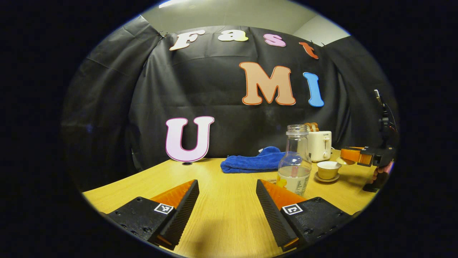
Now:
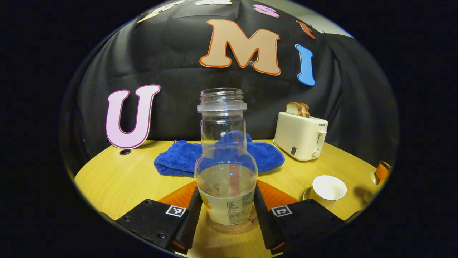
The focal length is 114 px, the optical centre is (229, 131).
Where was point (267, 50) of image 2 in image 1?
[284, 85]
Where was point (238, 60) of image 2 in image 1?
[266, 98]
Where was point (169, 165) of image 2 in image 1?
[232, 165]
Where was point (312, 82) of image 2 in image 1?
[322, 103]
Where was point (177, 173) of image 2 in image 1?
[237, 171]
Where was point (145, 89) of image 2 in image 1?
[201, 119]
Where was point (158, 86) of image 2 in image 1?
[212, 118]
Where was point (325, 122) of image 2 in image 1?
[329, 132]
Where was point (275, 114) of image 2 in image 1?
hidden
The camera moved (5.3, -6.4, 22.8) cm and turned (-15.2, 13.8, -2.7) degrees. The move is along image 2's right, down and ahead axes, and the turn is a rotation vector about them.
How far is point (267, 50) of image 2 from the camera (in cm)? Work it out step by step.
In image 1: (284, 85)
Lens distortion: too large to triangulate
Depth ~ 40.5 cm
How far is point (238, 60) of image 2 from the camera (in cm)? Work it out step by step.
In image 1: (266, 98)
Lens distortion: too large to triangulate
Depth ~ 40.3 cm
